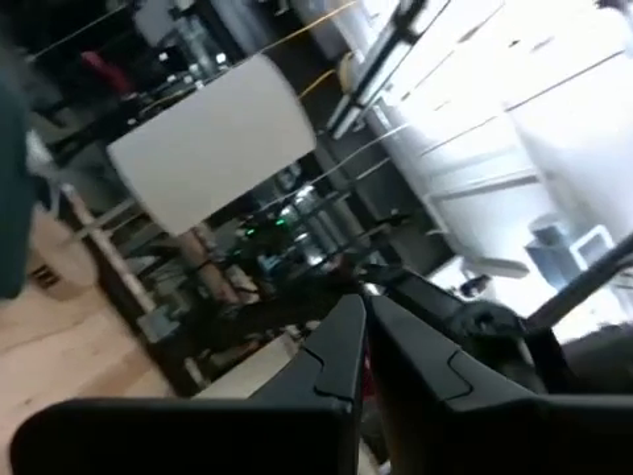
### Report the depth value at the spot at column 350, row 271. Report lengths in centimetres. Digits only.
60.2

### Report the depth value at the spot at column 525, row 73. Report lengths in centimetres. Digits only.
278.2

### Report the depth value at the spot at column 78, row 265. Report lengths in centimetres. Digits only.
62.3

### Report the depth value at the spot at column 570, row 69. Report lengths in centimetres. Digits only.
247.2

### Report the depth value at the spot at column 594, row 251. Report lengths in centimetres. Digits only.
302.8

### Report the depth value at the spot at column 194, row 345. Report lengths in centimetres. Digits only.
75.3

